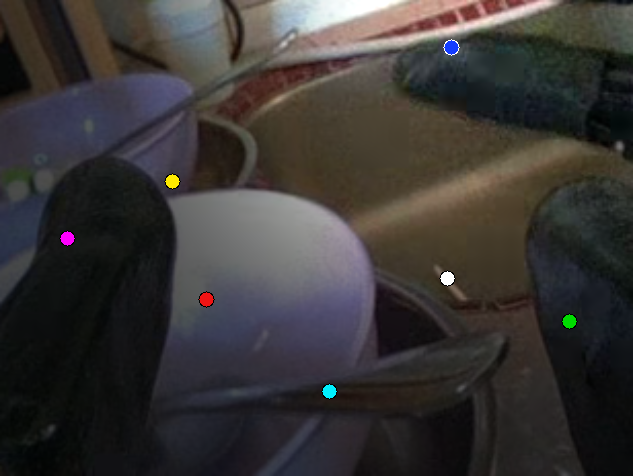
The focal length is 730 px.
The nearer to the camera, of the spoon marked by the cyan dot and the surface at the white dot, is the spoon marked by the cyan dot.
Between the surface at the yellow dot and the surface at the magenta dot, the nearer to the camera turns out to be the surface at the magenta dot.
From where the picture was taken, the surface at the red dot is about 23.9 cm away.
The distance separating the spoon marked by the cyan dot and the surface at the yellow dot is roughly 20.2 cm.
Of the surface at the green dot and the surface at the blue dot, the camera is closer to the surface at the green dot.
